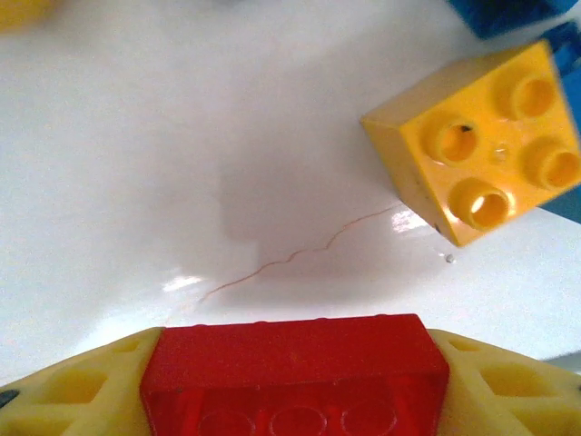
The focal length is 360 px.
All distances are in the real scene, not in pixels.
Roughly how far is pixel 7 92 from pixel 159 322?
85mm

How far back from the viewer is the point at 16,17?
0.277ft

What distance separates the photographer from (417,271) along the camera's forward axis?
0.407 ft

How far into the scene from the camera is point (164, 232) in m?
0.117

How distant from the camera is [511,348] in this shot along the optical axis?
13.6 cm

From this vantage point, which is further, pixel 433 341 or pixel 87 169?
pixel 87 169

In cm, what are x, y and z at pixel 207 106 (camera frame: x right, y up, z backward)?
(-2.5, 3.3, -10.5)

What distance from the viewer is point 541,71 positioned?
0.225 feet

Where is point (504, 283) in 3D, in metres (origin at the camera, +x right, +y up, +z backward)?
(0.077, -0.024, -0.127)

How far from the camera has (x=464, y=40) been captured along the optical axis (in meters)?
0.102

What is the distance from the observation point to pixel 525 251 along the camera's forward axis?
4.85 inches

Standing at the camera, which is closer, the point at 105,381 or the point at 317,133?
the point at 105,381

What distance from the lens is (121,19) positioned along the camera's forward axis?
0.097m

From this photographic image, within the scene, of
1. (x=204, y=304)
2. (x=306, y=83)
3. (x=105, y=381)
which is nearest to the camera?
(x=105, y=381)

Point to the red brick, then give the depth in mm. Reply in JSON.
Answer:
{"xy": [295, 350], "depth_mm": 79}

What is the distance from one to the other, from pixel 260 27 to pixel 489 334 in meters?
0.133

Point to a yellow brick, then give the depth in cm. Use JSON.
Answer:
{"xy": [477, 141], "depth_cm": 6.9}

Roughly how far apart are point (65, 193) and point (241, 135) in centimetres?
5.8

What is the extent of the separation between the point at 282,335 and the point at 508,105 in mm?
68
